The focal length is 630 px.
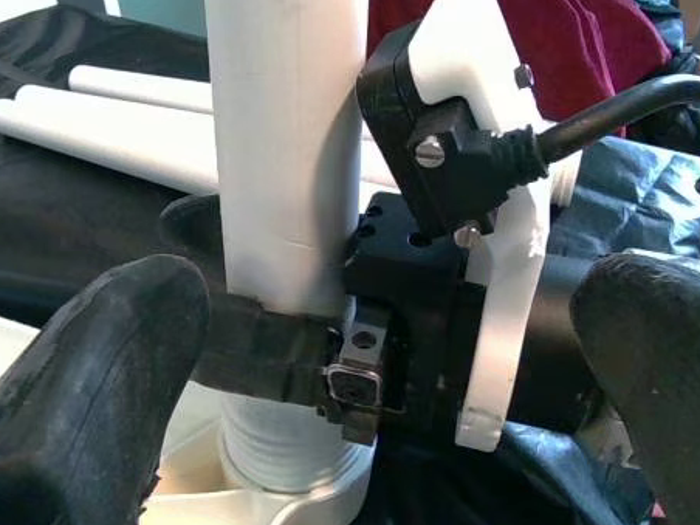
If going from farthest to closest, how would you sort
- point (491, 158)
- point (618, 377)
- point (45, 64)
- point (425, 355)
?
point (45, 64), point (425, 355), point (491, 158), point (618, 377)

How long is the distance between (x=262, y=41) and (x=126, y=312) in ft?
0.26

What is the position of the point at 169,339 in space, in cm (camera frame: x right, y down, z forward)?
(-2.4, 1.0, 8.5)

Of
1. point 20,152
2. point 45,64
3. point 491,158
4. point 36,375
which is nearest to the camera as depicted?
point 36,375

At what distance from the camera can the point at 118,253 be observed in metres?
0.32

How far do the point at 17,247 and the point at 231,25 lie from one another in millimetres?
234

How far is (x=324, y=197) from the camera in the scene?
0.16m

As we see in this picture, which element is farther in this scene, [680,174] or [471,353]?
[680,174]

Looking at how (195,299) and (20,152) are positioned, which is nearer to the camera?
(195,299)

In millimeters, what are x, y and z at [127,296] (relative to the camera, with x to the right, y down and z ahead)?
(-28, 4, 78)

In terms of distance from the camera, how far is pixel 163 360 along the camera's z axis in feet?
0.27

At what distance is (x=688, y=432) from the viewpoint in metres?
0.07

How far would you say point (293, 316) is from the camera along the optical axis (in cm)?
17.8

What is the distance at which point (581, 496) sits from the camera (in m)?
0.23

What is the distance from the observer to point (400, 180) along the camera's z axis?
14.7cm

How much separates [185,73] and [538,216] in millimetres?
416

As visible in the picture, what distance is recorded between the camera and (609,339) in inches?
3.69

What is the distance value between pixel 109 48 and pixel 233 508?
45.9 centimetres

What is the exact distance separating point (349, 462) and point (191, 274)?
140mm

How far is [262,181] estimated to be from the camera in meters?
0.15

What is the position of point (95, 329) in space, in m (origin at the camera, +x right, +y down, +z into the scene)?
(-0.029, 0.008, 0.071)

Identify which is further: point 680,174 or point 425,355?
point 680,174

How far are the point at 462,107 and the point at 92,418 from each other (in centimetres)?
10.0
